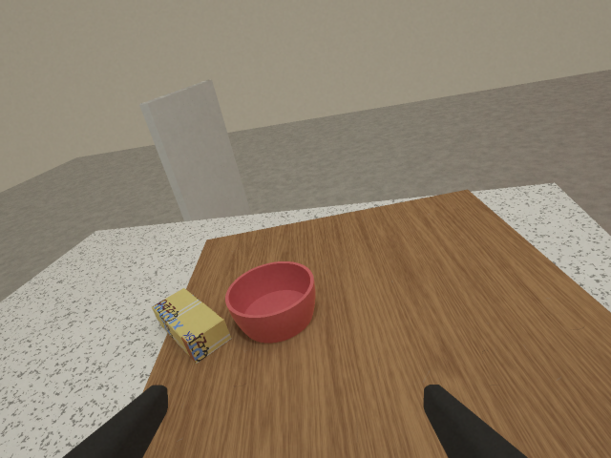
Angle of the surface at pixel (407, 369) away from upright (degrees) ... 90
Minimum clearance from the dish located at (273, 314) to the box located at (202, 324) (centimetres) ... 0.7
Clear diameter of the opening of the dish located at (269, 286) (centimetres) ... 7.2
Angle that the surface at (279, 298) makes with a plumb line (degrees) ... 90
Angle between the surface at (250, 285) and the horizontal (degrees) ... 81
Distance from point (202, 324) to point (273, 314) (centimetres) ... 6.6
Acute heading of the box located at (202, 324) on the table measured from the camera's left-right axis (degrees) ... 48
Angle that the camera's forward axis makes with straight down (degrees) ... 63
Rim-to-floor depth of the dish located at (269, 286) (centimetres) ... 2.8
